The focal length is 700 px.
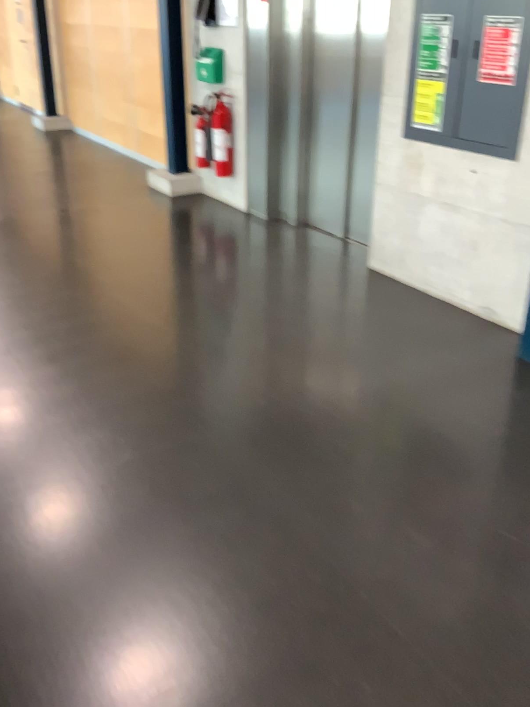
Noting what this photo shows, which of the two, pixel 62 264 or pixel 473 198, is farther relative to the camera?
pixel 62 264

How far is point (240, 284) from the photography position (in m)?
4.21

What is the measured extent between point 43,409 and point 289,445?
1033mm

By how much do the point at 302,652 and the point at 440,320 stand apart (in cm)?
230

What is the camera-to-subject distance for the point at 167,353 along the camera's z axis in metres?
3.37

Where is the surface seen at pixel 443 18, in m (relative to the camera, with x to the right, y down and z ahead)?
(0.91, -1.70, 3.49)

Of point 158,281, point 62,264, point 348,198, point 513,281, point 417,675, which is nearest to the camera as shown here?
point 417,675

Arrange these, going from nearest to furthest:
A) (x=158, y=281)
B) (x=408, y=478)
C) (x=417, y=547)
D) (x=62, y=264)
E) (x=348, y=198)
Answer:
(x=417, y=547)
(x=408, y=478)
(x=158, y=281)
(x=62, y=264)
(x=348, y=198)

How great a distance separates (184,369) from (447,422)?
118 cm

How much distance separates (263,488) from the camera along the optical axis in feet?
8.02

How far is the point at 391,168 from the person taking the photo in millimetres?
4102

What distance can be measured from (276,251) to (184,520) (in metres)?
2.82

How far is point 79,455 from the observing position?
2.61 m

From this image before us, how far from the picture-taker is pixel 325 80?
4853 mm

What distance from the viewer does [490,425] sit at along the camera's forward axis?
2.82m

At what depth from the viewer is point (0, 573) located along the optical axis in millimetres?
2071

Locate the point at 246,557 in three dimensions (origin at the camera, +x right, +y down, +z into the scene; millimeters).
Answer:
(-54, 608, 2137)

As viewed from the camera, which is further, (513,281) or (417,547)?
(513,281)

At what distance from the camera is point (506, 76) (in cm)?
326

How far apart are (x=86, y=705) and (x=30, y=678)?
0.56 feet

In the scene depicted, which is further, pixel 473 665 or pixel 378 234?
pixel 378 234

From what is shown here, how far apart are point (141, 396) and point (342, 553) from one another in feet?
3.98

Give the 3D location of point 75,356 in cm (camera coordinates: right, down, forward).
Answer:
(-90, 1, 334)
